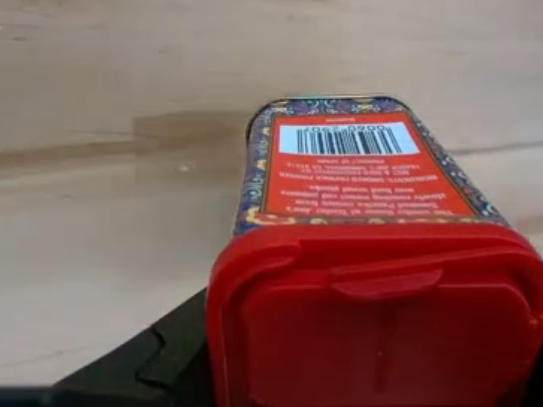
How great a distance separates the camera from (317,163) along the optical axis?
86 mm

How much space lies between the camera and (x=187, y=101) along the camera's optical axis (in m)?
0.141

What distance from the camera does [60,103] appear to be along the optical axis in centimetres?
12.9

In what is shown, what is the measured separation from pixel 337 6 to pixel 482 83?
0.071 meters

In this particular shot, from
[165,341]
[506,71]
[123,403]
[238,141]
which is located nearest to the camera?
[123,403]

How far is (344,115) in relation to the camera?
0.364 feet

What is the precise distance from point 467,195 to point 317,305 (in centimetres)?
3.1

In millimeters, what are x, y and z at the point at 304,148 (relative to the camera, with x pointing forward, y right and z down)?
(92, 6, -10)

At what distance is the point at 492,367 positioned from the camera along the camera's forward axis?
0.216ft

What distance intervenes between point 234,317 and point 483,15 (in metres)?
0.161

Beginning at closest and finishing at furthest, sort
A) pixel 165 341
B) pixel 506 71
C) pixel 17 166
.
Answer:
pixel 165 341, pixel 17 166, pixel 506 71

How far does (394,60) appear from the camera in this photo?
0.538 ft

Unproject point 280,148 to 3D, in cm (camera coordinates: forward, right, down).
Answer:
(9.2, 0.2, -1.0)

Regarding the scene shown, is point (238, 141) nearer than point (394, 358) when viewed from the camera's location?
No

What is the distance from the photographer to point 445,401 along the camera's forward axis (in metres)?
0.069

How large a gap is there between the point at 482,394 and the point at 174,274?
10.8 centimetres

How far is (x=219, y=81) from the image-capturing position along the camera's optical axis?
143mm

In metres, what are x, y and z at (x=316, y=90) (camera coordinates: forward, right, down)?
(0.156, 0.015, -0.037)

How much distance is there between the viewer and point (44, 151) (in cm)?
13.1

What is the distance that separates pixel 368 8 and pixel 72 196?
0.351ft

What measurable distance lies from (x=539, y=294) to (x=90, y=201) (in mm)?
117

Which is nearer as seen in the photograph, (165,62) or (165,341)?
(165,341)

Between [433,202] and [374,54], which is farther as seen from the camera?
[374,54]
